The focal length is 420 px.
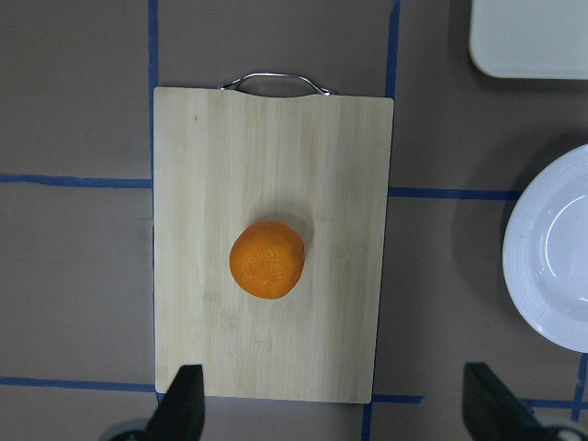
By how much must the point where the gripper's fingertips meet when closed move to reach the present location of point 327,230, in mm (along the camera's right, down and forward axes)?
(19, -48, 287)

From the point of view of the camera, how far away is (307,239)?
0.449m

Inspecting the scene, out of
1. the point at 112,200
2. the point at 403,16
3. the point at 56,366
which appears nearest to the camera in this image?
the point at 403,16

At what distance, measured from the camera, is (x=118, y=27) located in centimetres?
42.1

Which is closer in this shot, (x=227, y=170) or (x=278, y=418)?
(x=227, y=170)

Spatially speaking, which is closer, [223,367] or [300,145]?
[300,145]

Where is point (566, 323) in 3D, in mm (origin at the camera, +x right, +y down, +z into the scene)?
(284, 110, 448)

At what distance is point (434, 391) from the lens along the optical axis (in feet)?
1.588

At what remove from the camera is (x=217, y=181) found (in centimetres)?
43.8

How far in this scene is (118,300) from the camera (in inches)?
18.47

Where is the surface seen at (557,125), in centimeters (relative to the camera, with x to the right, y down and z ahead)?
(26.5, -9.7, 43.4)

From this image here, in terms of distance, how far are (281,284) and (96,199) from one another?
0.731 feet

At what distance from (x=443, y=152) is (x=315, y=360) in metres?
0.263

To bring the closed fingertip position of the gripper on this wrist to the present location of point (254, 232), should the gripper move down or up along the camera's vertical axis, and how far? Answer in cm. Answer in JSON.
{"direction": "up", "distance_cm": 4.6}

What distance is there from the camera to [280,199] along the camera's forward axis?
0.442m

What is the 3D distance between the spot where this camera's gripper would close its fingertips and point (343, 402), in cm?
35.4

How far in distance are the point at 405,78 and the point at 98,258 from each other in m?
0.375

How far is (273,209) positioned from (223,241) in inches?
2.47

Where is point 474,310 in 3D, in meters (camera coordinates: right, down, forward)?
(0.195, 0.101, 0.469)

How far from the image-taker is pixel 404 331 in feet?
1.550

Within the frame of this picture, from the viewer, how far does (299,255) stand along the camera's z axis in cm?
40.1

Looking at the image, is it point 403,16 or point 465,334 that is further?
point 465,334

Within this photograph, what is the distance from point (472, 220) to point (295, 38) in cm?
26.3

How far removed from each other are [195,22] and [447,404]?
0.495 metres

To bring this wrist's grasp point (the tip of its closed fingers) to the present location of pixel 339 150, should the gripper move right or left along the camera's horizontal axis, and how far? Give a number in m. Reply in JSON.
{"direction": "right", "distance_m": 0.030}

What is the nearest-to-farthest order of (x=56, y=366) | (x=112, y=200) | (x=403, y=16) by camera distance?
(x=403, y=16) < (x=112, y=200) < (x=56, y=366)

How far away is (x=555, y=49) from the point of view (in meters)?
0.418
